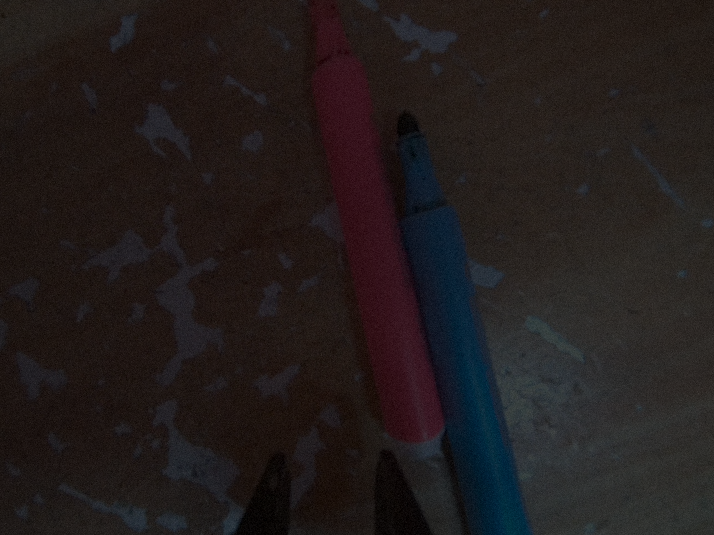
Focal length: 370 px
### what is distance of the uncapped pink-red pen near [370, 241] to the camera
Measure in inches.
3.9 inches

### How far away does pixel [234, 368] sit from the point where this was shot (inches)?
4.3 inches

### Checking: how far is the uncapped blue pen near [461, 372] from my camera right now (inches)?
3.8 inches

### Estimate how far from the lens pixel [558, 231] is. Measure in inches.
4.4 inches

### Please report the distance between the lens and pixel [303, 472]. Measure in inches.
4.3 inches

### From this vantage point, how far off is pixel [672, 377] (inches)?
4.5 inches

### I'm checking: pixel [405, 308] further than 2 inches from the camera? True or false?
true

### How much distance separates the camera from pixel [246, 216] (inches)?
4.2 inches

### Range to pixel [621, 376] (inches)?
4.4 inches

